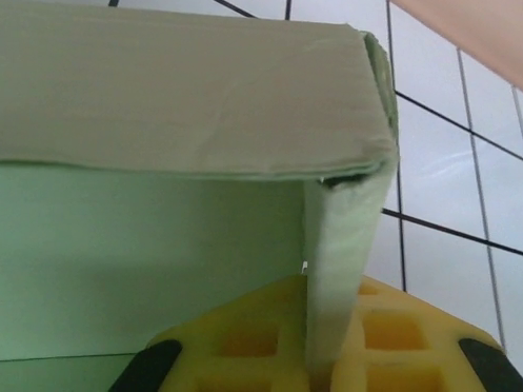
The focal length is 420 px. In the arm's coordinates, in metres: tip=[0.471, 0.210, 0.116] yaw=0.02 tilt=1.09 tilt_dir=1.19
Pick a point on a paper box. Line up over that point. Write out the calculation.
Paper box: at (341, 244)
Spot straight below the gripper: (165, 330)
Error right in the image: about -0.026 m (as if seen from straight overhead; perspective puts the point's pixel right of the landing spot)
Error up in the image: about -0.001 m
Image right, in the arm's axes = (cos(yaw), sin(yaw)) = (cos(0.02), sin(0.02)) = (1.000, 0.020)
Image up, in the arm's axes = (-sin(yaw), cos(yaw)) = (-0.020, 1.000)
Move = error right * image right + error up * image up = -0.026 * (1.000, 0.020) + (-0.001) * (-0.020, 1.000) = (-0.026, -0.002) m
Goal = tip + move = (0.471, 0.210) + (-0.026, -0.002) = (0.445, 0.208) m
Length of the move = sqrt((-0.026)^2 + (-0.002)^2) = 0.026 m
Lined up before the move (within 0.02 m)? 0.026 >= 0.02, so no
